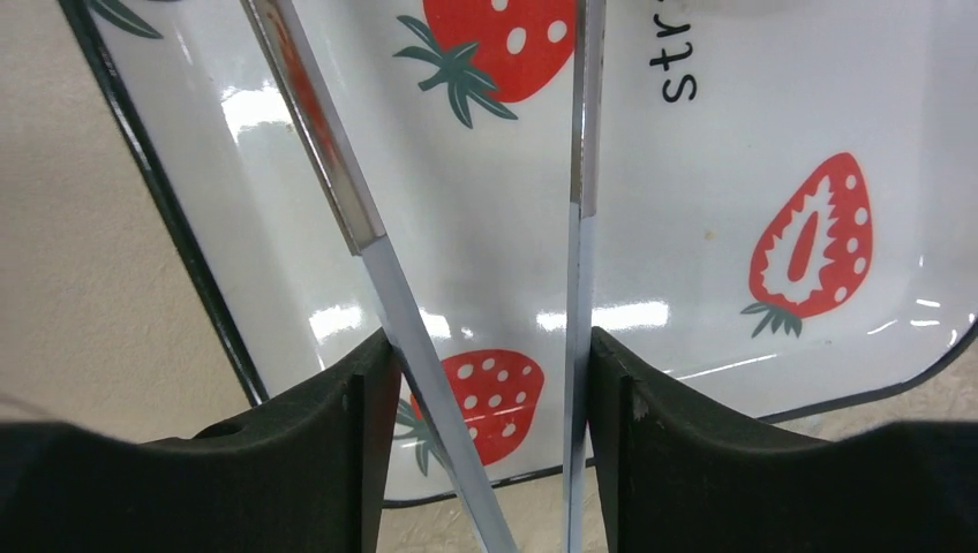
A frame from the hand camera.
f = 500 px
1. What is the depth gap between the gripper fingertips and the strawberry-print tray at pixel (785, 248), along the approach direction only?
About 1.6in.
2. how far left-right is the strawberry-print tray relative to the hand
About 4.1in right.
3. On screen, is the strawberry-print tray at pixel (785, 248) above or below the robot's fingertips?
The strawberry-print tray at pixel (785, 248) appears above the robot's fingertips in the image.
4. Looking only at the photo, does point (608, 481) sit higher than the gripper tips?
No.
